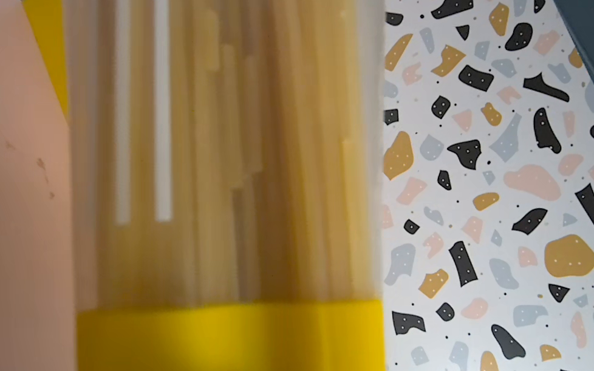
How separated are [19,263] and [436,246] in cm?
51.1

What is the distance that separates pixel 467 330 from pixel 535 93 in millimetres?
306

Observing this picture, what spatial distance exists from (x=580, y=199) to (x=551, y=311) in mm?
142

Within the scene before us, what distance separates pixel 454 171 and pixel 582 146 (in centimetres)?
16.8

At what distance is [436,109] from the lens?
57.7 cm

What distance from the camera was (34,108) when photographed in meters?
0.185

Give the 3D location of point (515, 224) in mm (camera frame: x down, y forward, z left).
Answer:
(49, 566, -284)

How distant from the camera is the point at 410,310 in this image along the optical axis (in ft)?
1.795

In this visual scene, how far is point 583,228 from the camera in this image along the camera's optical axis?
568 millimetres

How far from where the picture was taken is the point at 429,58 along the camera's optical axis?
0.581 metres

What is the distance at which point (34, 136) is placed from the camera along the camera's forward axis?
0.175m

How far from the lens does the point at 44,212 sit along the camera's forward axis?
0.159m

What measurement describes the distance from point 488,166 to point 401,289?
0.193 m

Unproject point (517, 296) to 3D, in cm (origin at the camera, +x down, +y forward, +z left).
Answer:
(13.5, 55.4, -28.2)

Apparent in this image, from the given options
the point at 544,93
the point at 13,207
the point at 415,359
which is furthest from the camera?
the point at 544,93

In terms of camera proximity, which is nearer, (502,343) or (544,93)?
(502,343)

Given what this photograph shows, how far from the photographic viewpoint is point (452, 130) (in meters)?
0.575

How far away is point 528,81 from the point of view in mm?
583

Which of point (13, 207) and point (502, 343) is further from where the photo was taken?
point (502, 343)

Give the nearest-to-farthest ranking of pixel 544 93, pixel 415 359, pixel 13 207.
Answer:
1. pixel 13 207
2. pixel 415 359
3. pixel 544 93

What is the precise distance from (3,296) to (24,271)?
0.014 m

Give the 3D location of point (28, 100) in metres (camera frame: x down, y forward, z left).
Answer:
(-0.037, 0.184, 0.128)
